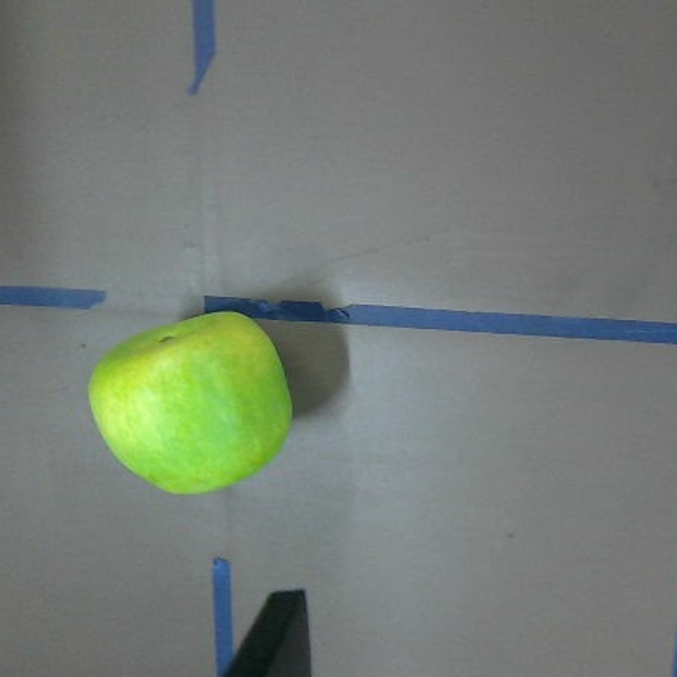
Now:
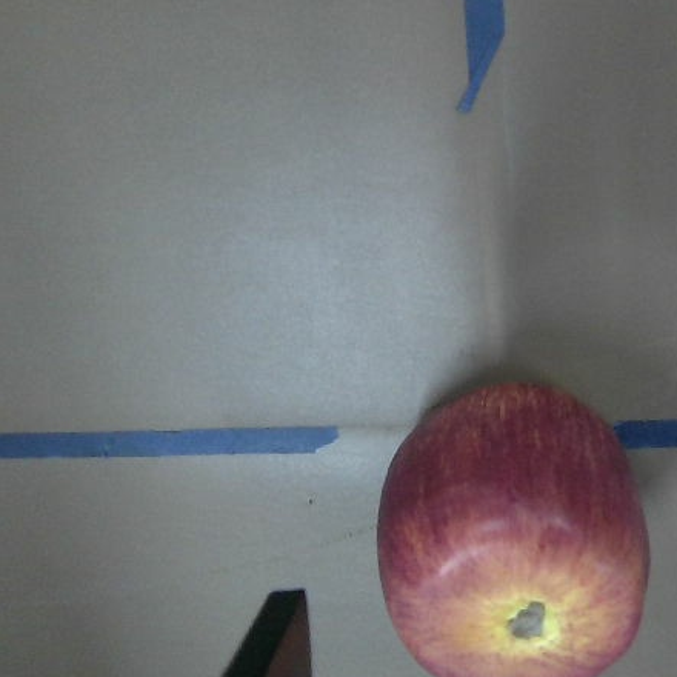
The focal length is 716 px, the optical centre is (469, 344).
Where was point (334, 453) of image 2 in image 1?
[101, 310]
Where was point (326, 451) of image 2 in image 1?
[98, 309]
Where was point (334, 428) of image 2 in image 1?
[105, 292]
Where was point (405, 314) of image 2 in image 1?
[152, 216]
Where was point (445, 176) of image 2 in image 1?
[180, 131]
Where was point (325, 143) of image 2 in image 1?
[112, 104]
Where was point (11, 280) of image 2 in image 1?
out of view
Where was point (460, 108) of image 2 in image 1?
[190, 92]
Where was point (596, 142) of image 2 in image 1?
[266, 119]
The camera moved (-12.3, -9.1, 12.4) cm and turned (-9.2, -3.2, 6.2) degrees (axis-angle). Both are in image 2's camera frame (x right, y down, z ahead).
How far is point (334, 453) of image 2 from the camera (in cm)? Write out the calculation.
In image 1: (101, 310)
Lens distortion: small
With the camera's turn undone = (101, 310) rotated by (9.2, 3.2, -6.2) degrees = (137, 233)
Parallax in y = 233 - 453 = -220 px
Pixels from centre = 233 - 344 = -111 px
Depth = (focal length * move down - pixels from centre * move ahead) / parallax = (716 * (-9.1) - (-111) * 12.4) / (-220) = (-6515.6 - (-1376.4)) / (-220) = -5139.2 / (-220) = 23.4 cm
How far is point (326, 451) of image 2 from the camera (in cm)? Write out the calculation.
In image 1: (98, 309)
Lens distortion: small
With the camera's turn undone = (98, 309) rotated by (9.2, 3.2, -6.2) degrees = (134, 233)
Parallax in y = 233 - 451 = -218 px
Pixels from centre = 233 - 344 = -111 px
Depth = (focal length * move down - pixels from centre * move ahead) / parallax = (716 * (-9.1) - (-111) * 12.4) / (-218) = (-6515.6 - (-1376.4)) / (-218) = -5139.2 / (-218) = 23.6 cm
